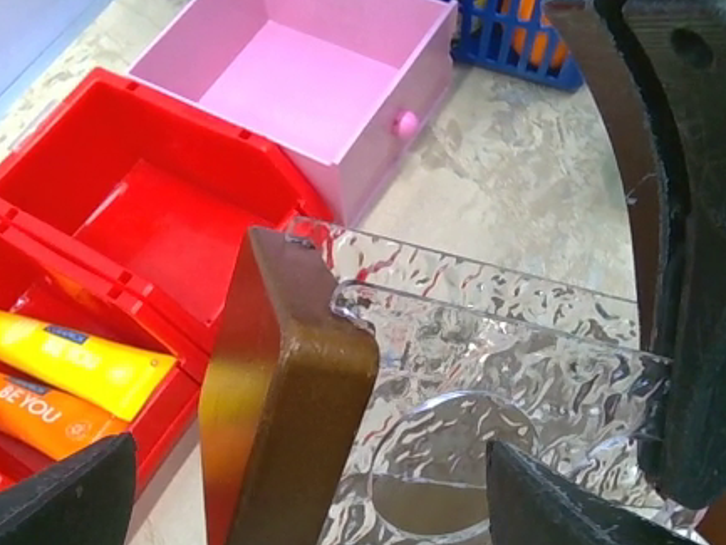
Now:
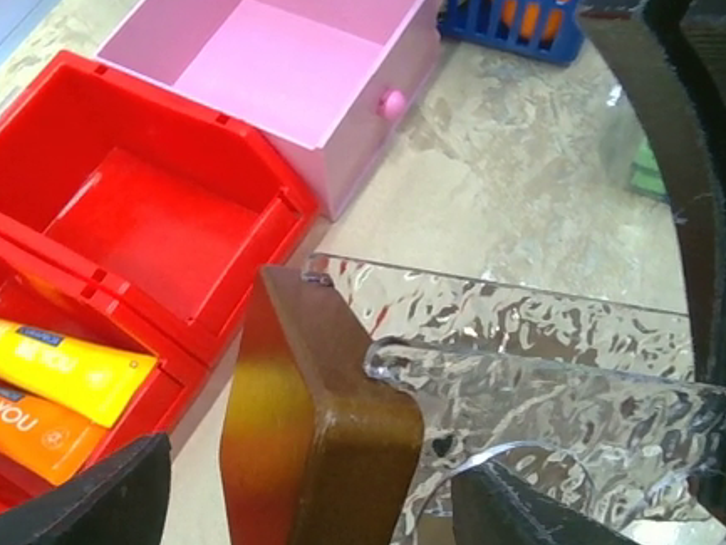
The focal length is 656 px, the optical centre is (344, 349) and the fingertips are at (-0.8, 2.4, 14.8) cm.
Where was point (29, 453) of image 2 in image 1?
[53, 443]
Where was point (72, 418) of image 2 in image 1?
[94, 411]
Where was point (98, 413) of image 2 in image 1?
[119, 407]
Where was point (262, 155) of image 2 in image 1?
[281, 169]
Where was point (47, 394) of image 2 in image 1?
[71, 389]
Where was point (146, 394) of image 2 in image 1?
[165, 391]
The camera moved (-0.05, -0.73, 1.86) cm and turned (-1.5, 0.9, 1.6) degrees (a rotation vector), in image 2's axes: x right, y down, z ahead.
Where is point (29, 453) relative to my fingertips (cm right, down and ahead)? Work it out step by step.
In image 1: (53, 443)
Lens distortion: small
Without the rotation = (53, 443) rotated by (1.5, -0.9, -1.6) degrees = (44, 434)
Disparity in y = 434 - 453 = -19 px
Pixels from centre = 434 - 349 = 85 px
Depth = (focal length * move down - pixels from centre * move ahead) / disparity = (656 * (-0.73) - 85 * 1.86) / (-19) = (-478.88 - 158.1) / (-19) = -636.98 / (-19) = 33.5 cm
Right of the camera = (x - centre x) * depth / focal length = (29 - 344) * 33.5 / 656 = -16.1 cm
Down from the camera = (y - centre y) * depth / focal length = (453 - 349) * 33.5 / 656 = 5.3 cm
From the fingertips = (right, down, depth) - fingertips = (-16.1, 5.3, 33.5) - (-0.8, 2.4, 14.8) = (-15.3, 2.9, 18.7) cm
Is that point where the fingertips would close? no
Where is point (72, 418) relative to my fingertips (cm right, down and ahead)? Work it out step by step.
In image 1: (94, 411)
Lens distortion: small
Without the rotation = (94, 411) rotated by (1.5, -0.9, -1.6) degrees = (84, 401)
Disparity in y = 401 - 418 = -17 px
Pixels from centre = 401 - 349 = 52 px
Depth = (focal length * move down - pixels from centre * move ahead) / disparity = (656 * (-0.73) - 52 * 1.86) / (-17) = (-478.88 - 96.72) / (-17) = -575.6 / (-17) = 33.9 cm
Right of the camera = (x - centre x) * depth / focal length = (72 - 344) * 33.9 / 656 = -14.1 cm
Down from the camera = (y - centre y) * depth / focal length = (418 - 349) * 33.9 / 656 = 3.6 cm
From the fingertips = (right, down, depth) - fingertips = (-14.1, 3.6, 33.9) - (-0.8, 2.4, 14.8) = (-13.3, 1.2, 19.1) cm
Is that point where the fingertips would close? no
